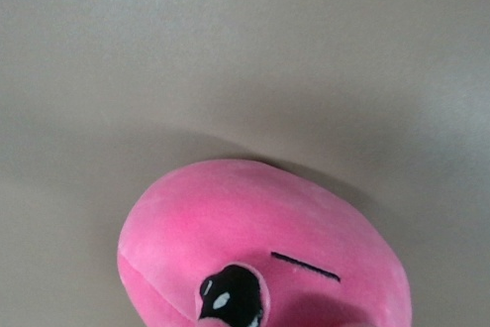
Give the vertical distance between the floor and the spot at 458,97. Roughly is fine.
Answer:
0cm
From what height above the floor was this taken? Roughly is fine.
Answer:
28cm
